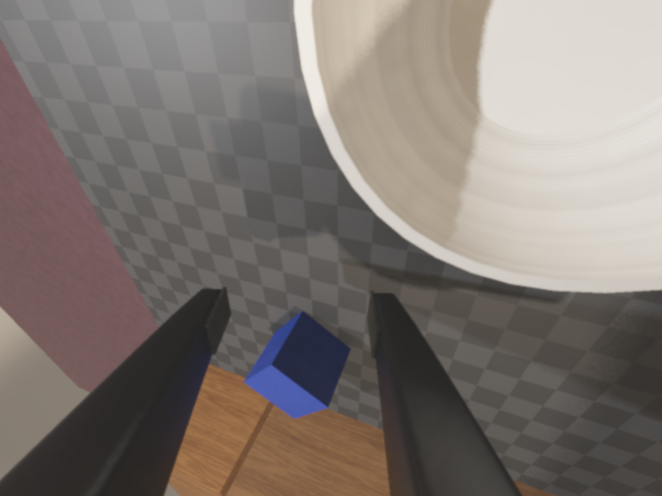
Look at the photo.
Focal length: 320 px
The distance from the cube at (x=299, y=367) to the point at (x=110, y=272) is 248.4 cm.
The bowl at (x=515, y=119) has a depth from the camera of 7.5 cm.
Ranking the point at (x=68, y=171) and the cube at (x=299, y=367) by depth, the farther comes out as the point at (x=68, y=171).
Seen from the camera, of the point at (x=231, y=492) and the point at (x=110, y=272) the further one is the point at (x=110, y=272).
Looking through the camera, the point at (x=358, y=201) is about 10.8 cm away.
The real-world distance between the point at (x=238, y=285) and the point at (x=68, y=171) is approximately 201.3 cm.
The point at (x=238, y=285) appears at a camera distance of 16.3 cm.
